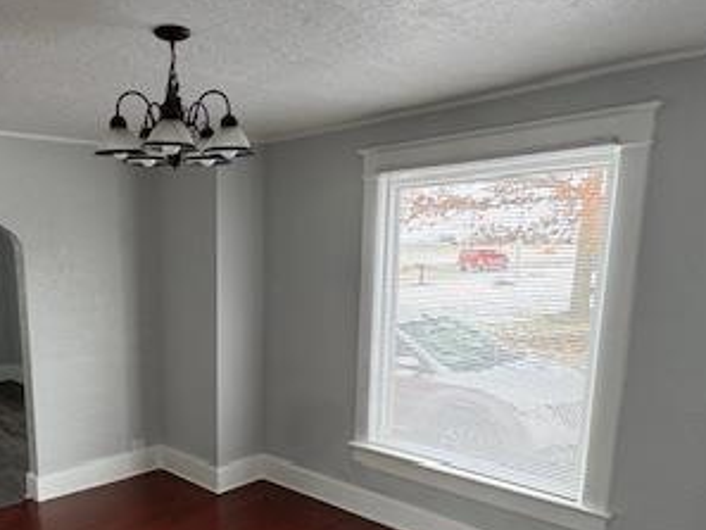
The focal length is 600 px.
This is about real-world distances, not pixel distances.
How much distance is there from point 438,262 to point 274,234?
1.16m

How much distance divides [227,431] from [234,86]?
2265mm

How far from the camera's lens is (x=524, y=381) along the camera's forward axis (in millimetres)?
3215

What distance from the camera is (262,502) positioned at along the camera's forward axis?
3.80m

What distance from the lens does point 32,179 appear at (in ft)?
11.7

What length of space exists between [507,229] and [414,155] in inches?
25.1

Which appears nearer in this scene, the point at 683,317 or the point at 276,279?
the point at 683,317

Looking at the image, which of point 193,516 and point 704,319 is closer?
point 704,319

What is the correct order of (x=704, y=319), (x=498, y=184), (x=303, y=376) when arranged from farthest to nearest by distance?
(x=303, y=376) → (x=498, y=184) → (x=704, y=319)

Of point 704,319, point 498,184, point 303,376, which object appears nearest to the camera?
point 704,319

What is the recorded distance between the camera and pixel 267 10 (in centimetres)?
202

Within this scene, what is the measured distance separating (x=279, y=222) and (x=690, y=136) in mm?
2166

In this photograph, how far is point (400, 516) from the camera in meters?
3.55

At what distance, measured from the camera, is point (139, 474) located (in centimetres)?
413

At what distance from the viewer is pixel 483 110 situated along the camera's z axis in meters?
3.34

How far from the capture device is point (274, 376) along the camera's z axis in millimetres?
4146

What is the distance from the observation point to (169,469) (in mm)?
4227

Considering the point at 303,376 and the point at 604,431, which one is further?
the point at 303,376

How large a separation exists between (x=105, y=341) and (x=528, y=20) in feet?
10.1

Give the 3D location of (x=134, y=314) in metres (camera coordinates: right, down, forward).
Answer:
(-1.60, 0.36, 4.16)

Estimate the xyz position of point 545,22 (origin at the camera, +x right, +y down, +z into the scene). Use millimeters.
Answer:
(576, -759, 2369)

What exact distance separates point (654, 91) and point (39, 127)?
2988 mm

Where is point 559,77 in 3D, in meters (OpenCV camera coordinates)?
(0.82, -0.76, 3.08)
